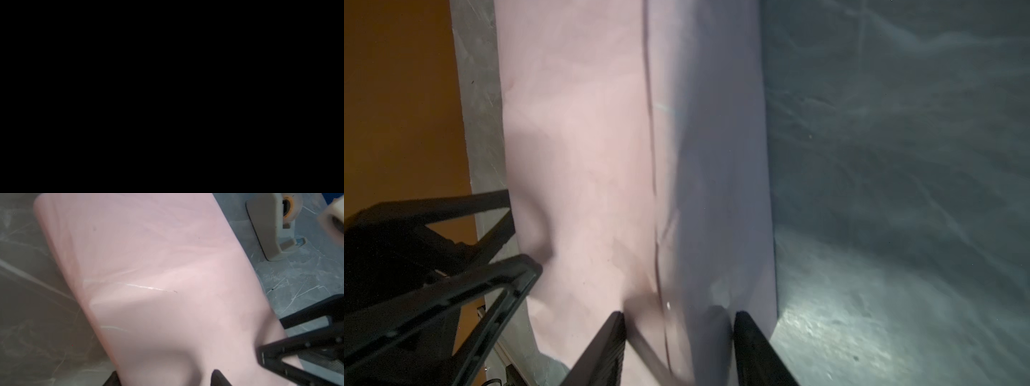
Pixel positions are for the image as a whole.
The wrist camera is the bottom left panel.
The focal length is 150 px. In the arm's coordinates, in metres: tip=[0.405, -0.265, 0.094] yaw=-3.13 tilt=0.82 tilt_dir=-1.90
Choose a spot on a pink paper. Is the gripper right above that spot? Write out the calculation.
Pink paper: pixel (155, 263)
Where the gripper would land: (140, 364)
Gap right in the image ~ -0.007 m, after correcting for the viewing angle (in raw pixels, the point is right of the landing spot)
Gap up in the image ~ 0.072 m
Image right, in the arm's axes = (cos(yaw), sin(yaw)) = (cos(-3.13), sin(-3.13)) = (-1.000, -0.012)
Image up, in the arm's axes = (-sin(yaw), cos(yaw)) = (0.012, -1.000)
Move = gap right * image right + gap up * image up = -0.007 * (-1.000, -0.012) + 0.072 * (0.012, -1.000) = (0.008, -0.072) m
Target = tip + move = (0.405, -0.265) + (0.008, -0.072) = (0.413, -0.337) m
Length of the move = sqrt(0.008**2 + (-0.072)**2) = 0.072 m
Lined up (within 0.02 m)? 0.072 >= 0.02, so no
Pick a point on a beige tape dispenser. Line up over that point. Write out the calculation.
Beige tape dispenser: pixel (272, 220)
Where the gripper would land: (140, 364)
Gap right in the image ~ 0.204 m
Gap up in the image ~ 0.201 m
Image right, in the arm's axes = (cos(yaw), sin(yaw)) = (cos(-3.13), sin(-3.13)) = (-1.000, -0.012)
Image up, in the arm's axes = (-sin(yaw), cos(yaw)) = (0.012, -1.000)
Move = gap right * image right + gap up * image up = 0.204 * (-1.000, -0.012) + 0.201 * (0.012, -1.000) = (-0.202, -0.203) m
Target = tip + move = (0.405, -0.265) + (-0.202, -0.203) = (0.203, -0.468) m
Length of the move = sqrt((-0.202)**2 + (-0.203)**2) = 0.286 m
Already lined up (within 0.02 m)? 0.286 >= 0.02, so no
